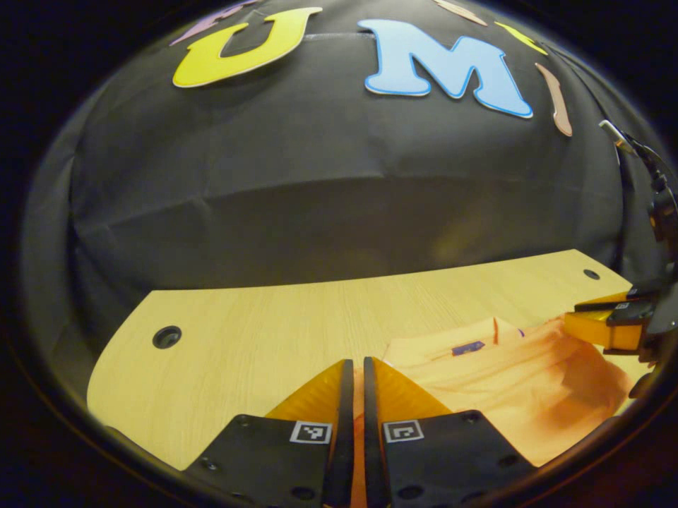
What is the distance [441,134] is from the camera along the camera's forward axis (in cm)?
29.5

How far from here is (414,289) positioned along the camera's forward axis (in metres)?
0.348

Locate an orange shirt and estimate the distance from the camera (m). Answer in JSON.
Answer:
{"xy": [519, 388], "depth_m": 0.128}

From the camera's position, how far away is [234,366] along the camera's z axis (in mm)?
220

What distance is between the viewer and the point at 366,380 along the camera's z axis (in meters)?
0.105

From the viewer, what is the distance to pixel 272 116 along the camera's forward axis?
284mm

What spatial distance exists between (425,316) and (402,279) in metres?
0.107

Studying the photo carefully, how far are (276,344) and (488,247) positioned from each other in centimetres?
44.0

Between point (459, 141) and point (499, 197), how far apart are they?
0.151 metres

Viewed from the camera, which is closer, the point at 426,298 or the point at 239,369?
the point at 239,369

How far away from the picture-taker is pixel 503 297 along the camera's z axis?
29.2 cm

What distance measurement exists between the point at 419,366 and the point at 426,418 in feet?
0.516

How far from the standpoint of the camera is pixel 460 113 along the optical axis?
0.275 metres

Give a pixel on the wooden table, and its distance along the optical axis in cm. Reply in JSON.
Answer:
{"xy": [272, 324], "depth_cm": 29.4}

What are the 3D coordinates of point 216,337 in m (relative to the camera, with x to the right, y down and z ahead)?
(-0.177, 0.132, 0.267)

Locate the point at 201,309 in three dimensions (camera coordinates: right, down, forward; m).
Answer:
(-0.239, 0.105, 0.328)

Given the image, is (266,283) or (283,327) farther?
(266,283)

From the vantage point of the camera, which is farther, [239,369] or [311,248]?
[311,248]

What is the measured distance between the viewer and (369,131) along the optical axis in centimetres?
29.7
